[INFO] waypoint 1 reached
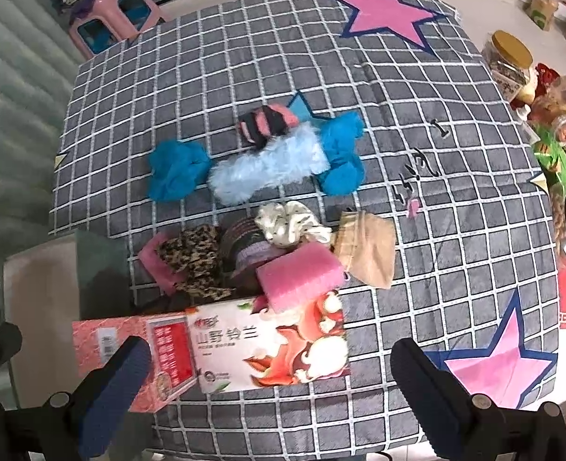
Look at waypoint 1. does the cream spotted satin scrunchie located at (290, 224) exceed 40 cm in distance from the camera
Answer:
nope
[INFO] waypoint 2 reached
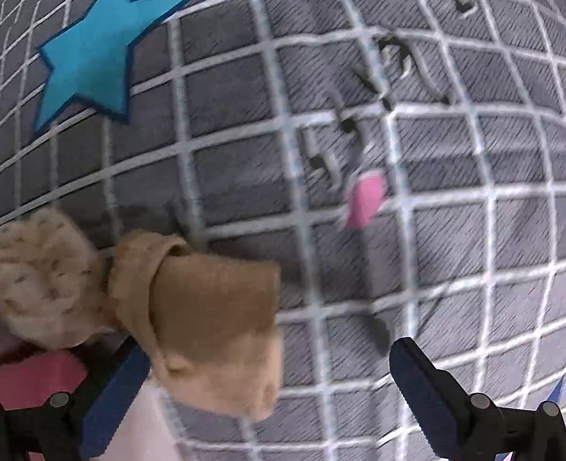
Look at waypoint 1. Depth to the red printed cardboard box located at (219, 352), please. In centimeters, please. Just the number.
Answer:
26
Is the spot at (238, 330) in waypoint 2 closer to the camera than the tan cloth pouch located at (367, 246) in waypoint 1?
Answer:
yep
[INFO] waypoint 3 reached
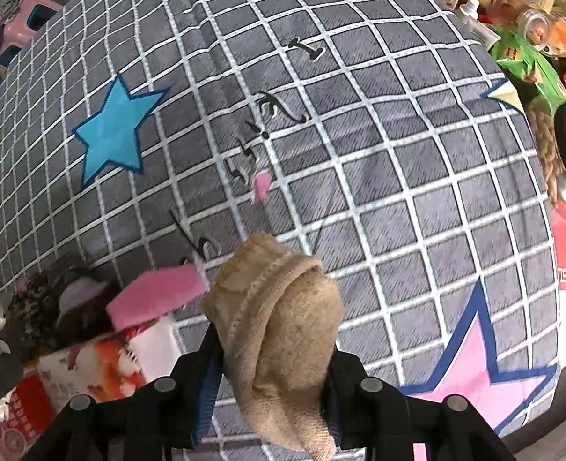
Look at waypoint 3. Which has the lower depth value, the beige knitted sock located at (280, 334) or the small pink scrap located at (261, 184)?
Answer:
beige knitted sock
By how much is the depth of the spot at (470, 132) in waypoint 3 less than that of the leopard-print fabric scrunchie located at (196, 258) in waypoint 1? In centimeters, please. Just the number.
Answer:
9
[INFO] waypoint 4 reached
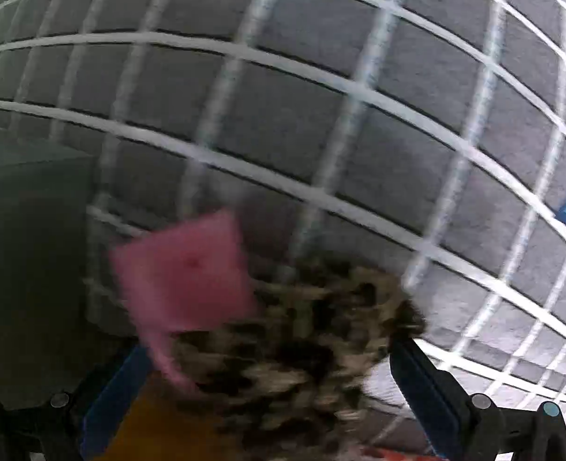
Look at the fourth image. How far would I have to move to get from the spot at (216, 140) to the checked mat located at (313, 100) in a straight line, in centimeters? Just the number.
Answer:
4
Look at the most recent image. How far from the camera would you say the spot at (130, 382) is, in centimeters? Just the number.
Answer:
8
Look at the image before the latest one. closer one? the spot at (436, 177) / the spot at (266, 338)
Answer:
spot at (266, 338)
